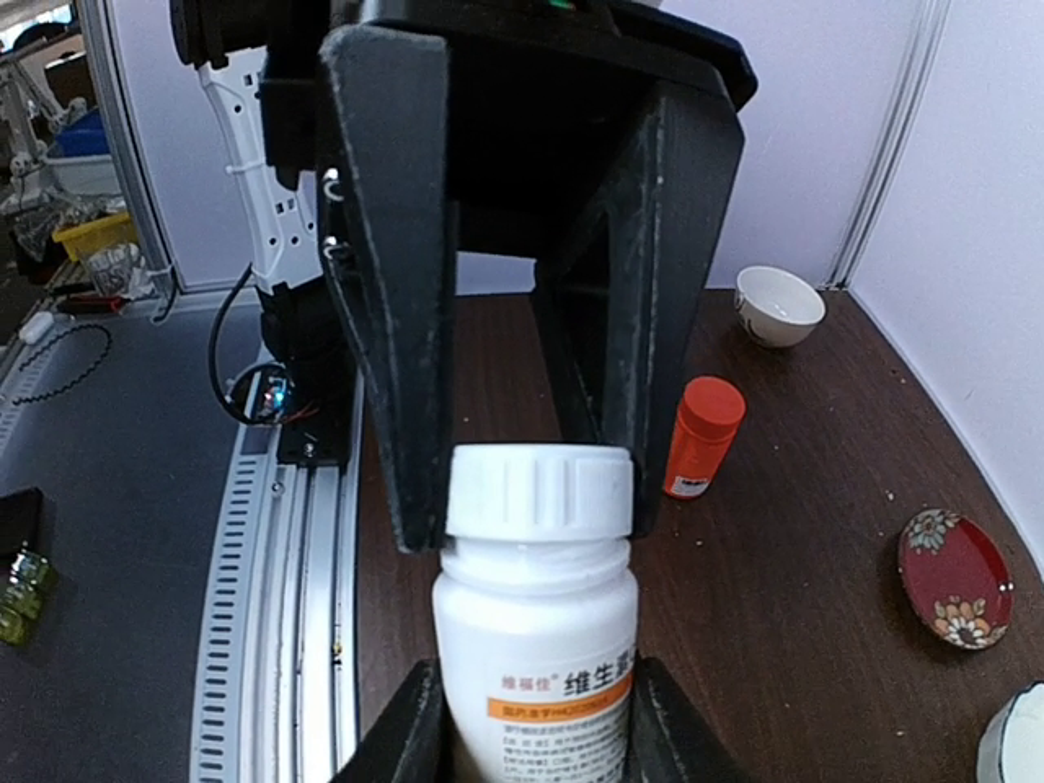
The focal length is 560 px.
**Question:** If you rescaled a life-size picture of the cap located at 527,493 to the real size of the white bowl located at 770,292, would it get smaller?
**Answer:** no

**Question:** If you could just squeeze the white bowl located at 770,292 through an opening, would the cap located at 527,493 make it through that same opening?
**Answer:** yes

